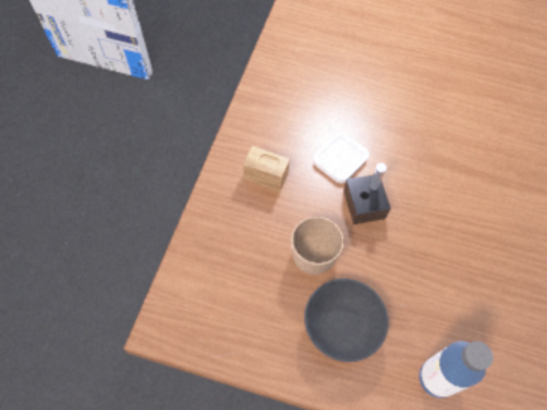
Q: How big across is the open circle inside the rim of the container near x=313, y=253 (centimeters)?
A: 6.9
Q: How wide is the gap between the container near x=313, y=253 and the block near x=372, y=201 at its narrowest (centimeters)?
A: 4.4
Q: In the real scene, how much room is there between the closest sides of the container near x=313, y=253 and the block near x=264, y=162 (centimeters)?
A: 8.1
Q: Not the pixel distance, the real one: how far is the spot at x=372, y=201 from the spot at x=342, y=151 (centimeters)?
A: 11.9
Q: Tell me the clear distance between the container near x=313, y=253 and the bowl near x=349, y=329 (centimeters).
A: 1.9
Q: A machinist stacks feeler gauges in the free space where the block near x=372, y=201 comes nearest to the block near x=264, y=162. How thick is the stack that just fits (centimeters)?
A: 9.1
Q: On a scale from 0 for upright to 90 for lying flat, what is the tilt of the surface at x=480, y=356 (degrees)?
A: 90
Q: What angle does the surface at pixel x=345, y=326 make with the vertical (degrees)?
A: 90
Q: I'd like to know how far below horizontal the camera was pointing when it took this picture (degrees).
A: 62
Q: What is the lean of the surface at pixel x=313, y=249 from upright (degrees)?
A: 90
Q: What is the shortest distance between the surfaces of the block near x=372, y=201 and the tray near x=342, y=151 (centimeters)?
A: 1.4
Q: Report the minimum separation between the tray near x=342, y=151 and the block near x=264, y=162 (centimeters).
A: 4.7
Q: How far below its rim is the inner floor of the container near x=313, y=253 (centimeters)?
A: 5.1
